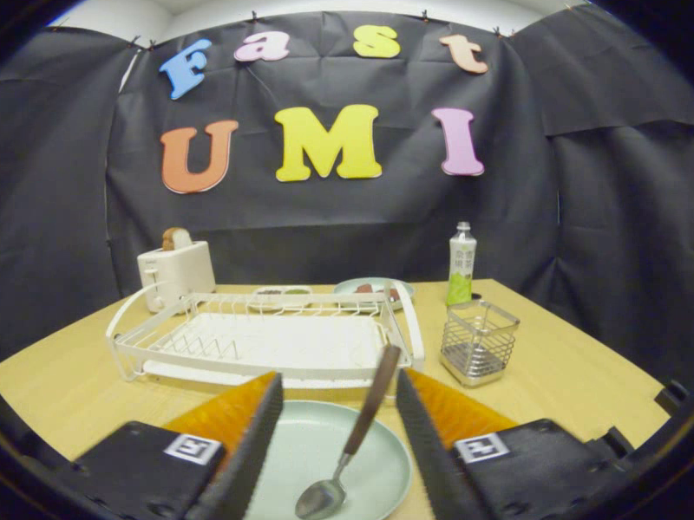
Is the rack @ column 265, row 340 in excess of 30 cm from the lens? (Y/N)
Y
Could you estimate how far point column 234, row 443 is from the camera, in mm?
70 mm
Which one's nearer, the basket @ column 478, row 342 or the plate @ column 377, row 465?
the plate
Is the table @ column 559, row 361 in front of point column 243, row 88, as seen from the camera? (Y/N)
Y
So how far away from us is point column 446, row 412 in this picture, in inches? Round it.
4 in
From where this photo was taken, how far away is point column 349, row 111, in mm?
825 mm
